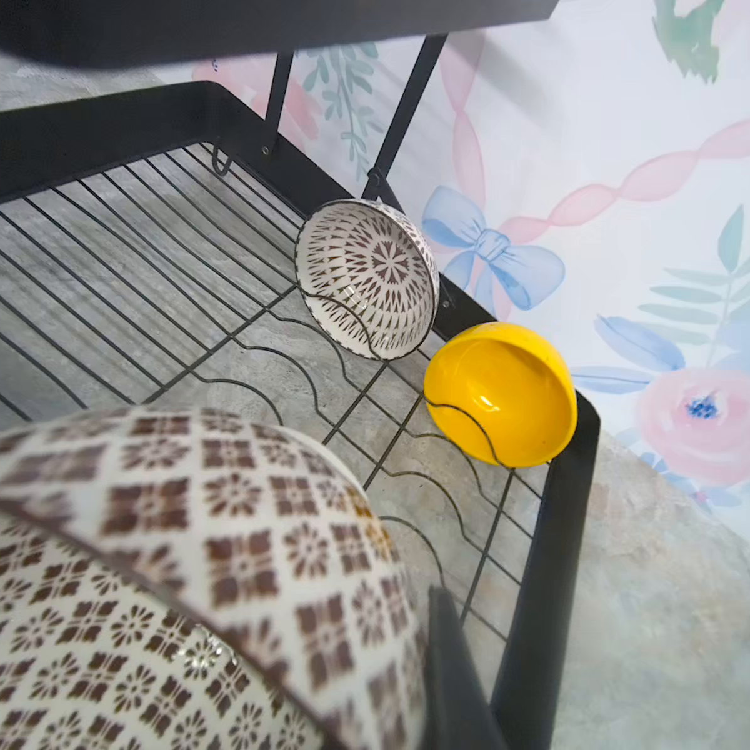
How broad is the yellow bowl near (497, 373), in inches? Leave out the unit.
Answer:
4.3
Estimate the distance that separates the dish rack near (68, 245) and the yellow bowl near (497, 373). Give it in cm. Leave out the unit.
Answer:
30.9
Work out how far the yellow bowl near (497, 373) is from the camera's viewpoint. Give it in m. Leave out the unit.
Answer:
0.325
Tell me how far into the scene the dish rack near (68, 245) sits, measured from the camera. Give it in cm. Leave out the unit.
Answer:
28.0
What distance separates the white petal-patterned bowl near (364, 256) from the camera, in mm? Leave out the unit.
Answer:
332
